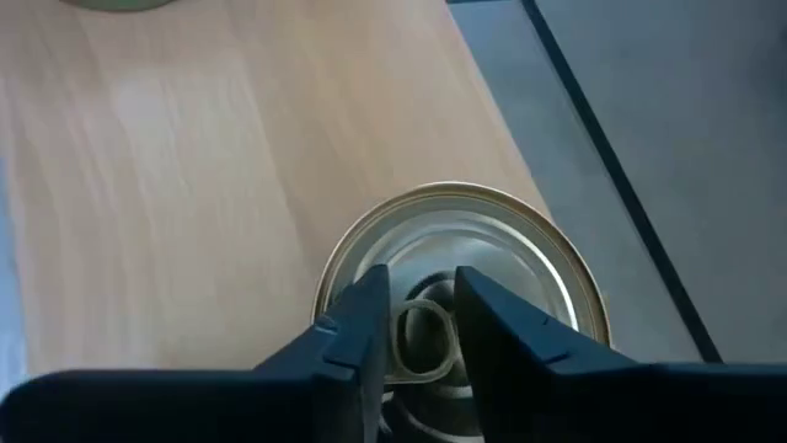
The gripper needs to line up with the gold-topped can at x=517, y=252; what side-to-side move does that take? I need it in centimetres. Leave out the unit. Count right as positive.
2.4
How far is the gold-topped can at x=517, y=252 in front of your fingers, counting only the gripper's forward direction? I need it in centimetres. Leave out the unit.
0.6
